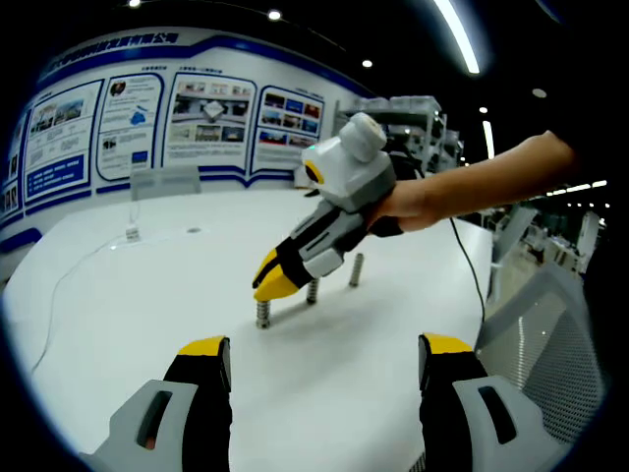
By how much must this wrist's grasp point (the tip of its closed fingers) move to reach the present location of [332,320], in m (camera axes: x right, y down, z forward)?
(0.012, 0.046, 0.146)

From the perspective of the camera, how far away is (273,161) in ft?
7.772

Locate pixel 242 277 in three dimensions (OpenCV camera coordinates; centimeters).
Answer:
(-12.8, 6.0, 32.0)

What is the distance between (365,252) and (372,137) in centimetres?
37.1

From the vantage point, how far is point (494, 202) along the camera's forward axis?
18.0 cm

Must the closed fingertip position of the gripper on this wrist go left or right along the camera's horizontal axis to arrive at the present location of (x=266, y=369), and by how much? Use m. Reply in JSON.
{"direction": "left", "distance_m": 0.057}

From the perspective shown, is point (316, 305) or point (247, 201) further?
point (247, 201)

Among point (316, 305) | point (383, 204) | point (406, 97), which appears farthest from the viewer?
point (406, 97)

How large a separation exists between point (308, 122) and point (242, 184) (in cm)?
119.7

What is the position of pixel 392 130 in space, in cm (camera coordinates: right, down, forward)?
(137.8, -212.2, 342.8)

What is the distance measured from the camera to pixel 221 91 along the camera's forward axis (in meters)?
1.581

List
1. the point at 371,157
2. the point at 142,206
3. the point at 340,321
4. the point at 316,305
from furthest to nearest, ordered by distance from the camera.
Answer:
the point at 142,206
the point at 316,305
the point at 340,321
the point at 371,157

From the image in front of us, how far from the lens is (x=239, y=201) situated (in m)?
0.852

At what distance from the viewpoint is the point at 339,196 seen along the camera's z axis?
17.8 cm

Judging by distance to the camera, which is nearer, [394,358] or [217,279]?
[394,358]

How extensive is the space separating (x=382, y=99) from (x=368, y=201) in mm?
2861

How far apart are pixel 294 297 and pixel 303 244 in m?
0.110

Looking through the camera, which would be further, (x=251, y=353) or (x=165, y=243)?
(x=165, y=243)

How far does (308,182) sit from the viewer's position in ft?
7.693

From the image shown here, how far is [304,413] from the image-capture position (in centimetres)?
13.4

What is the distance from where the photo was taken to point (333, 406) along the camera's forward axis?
0.143 metres

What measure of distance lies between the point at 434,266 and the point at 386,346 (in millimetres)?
324

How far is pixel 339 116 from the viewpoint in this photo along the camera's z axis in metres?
2.729

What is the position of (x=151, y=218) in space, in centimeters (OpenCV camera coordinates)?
(-54.9, -7.2, 51.2)

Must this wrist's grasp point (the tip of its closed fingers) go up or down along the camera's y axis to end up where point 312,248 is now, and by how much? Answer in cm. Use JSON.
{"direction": "up", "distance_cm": 5.2}

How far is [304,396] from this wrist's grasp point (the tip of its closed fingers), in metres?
0.093

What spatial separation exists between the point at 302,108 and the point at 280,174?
934mm
